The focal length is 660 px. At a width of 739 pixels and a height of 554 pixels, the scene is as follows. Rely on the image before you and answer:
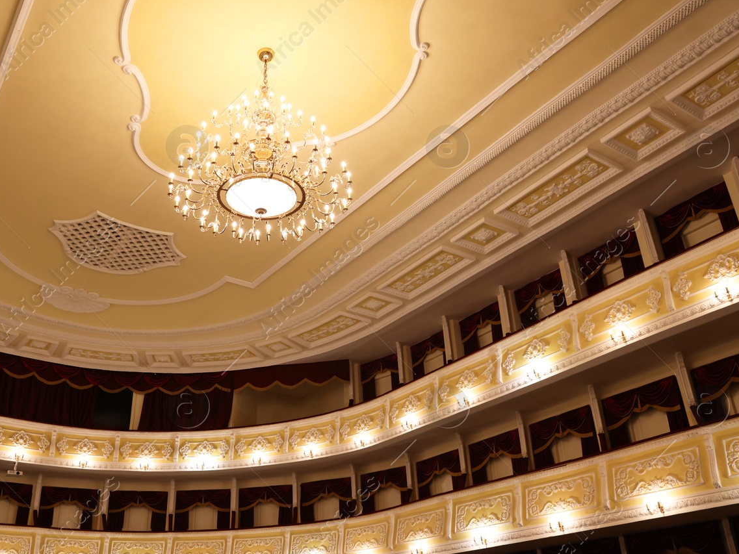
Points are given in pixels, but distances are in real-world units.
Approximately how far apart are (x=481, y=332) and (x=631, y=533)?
14.0ft

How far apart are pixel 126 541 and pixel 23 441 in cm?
289

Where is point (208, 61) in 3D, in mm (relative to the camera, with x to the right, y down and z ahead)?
(-1795, -2399, 7236)

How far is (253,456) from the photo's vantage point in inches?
522

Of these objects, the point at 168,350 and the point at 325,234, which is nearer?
the point at 325,234

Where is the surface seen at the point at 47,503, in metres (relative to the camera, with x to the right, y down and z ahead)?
(-6.56, 4.63, 13.01)

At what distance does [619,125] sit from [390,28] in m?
3.17

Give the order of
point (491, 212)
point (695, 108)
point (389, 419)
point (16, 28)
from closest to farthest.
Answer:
point (16, 28), point (695, 108), point (491, 212), point (389, 419)

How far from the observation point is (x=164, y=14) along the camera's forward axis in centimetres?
669

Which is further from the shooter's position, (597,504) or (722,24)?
(597,504)

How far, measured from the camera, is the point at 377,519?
36.6 ft

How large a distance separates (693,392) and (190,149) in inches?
282

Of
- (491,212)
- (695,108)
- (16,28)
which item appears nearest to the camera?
(16,28)

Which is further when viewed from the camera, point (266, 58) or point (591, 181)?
point (591, 181)

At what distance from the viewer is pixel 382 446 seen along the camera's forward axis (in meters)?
12.2

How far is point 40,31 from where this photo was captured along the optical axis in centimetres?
669

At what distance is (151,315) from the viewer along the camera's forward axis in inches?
501

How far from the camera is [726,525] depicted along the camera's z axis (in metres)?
8.25

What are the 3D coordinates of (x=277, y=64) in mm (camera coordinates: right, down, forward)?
(-1030, -2377, 7340)

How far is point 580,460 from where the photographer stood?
28.8ft

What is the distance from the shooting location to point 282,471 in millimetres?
13688

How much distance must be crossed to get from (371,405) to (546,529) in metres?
4.29

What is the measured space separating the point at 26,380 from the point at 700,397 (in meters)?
12.6
